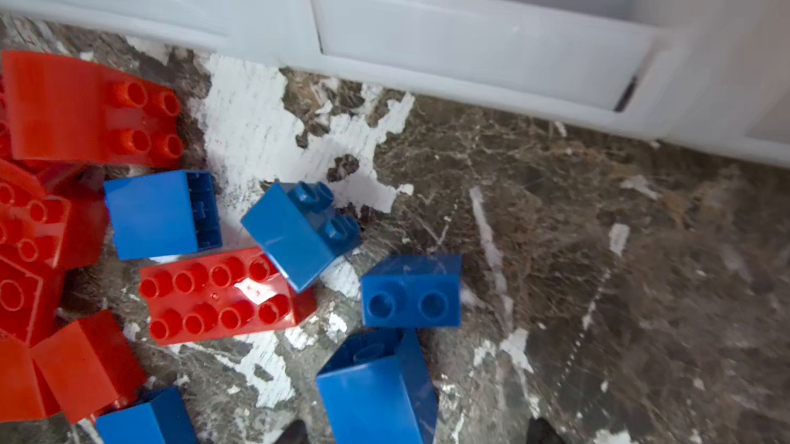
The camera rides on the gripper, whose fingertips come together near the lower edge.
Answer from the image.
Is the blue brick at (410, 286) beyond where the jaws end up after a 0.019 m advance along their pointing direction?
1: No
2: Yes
2
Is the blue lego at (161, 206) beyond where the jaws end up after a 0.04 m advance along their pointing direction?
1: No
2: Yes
2
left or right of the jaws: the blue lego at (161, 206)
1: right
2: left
2
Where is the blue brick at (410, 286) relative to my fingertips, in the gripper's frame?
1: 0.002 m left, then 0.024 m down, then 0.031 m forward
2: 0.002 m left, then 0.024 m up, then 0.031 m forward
2
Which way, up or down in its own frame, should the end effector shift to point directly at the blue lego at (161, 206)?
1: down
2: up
2
